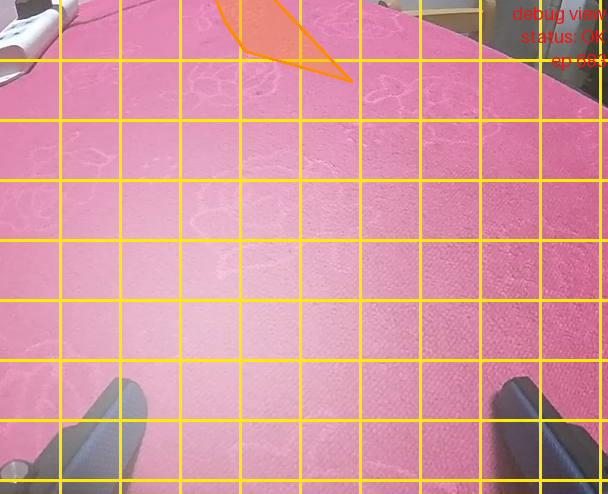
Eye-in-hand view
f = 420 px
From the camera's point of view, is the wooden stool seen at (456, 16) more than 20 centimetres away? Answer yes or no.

yes

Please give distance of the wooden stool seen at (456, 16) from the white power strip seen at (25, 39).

63.3 centimetres

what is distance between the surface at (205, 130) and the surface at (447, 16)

59.2 centimetres

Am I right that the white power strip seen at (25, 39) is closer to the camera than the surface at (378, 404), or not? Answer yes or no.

no

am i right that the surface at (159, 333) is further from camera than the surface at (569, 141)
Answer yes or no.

no

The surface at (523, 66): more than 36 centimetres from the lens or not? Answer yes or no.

no

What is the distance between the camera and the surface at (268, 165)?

17.3 centimetres

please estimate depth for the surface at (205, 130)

19.0 centimetres

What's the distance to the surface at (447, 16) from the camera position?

59.4 centimetres

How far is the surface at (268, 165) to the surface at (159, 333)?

8.3 centimetres

